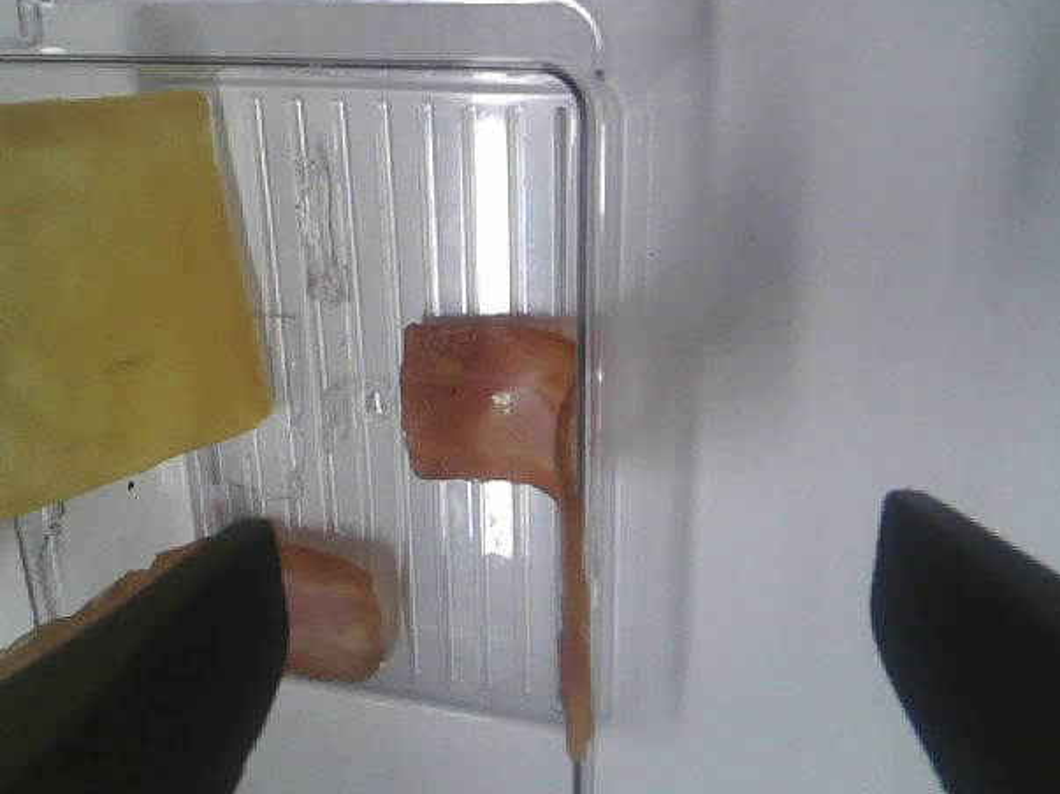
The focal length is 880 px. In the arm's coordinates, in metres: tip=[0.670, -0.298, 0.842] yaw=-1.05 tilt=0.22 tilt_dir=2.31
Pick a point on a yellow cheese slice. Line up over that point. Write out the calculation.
Yellow cheese slice: at (130, 350)
Where the gripper would land: (642, 302)
Offset right in the image ≈ -0.115 m
Offset up in the image ≈ -0.010 m
Image right, in the arm's axes = (cos(yaw), sin(yaw)) = (cos(-1.05), sin(-1.05)) = (0.498, -0.867)
Image up, in the arm's axes = (-sin(yaw), cos(yaw)) = (0.867, 0.498)
Move = offset right * image right + offset up * image up = -0.115 * (0.498, -0.867) + (-0.010) * (0.867, 0.498) = (-0.066, 0.095) m
Target = tip + move = (0.670, -0.298) + (-0.066, 0.095) = (0.604, -0.203) m
Length of the move = sqrt((-0.066)^2 + 0.095^2) = 0.116 m
Lined up before moving (within 0.02 m)? 0.116 >= 0.02, so no
